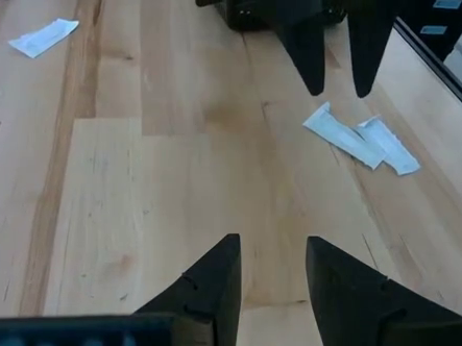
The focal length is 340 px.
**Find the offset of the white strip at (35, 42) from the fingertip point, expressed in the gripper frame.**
7.1 in to the left, 3.0 in up, 7.8 in forward.

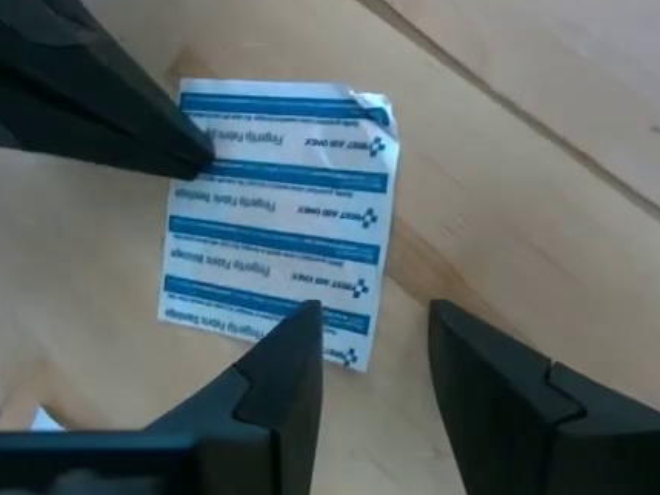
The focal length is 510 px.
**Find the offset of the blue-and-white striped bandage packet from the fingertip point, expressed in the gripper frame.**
0.9 in to the left, 0.8 in up, 0.7 in forward.

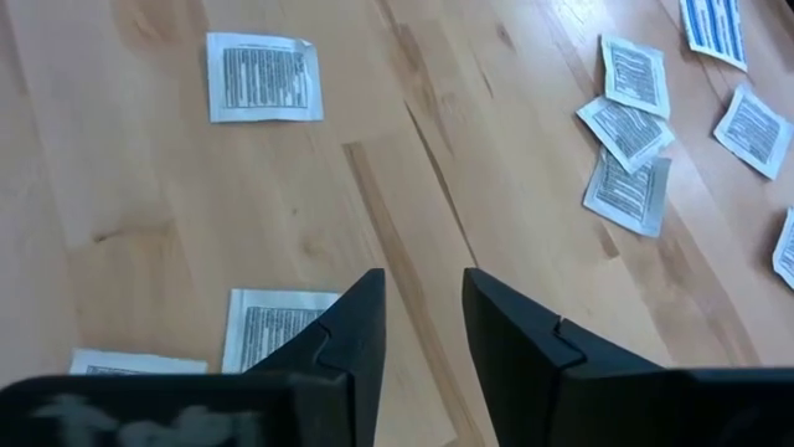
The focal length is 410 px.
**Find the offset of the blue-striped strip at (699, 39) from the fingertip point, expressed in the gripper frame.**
8.3 in to the right, 3.1 in up, 8.9 in forward.

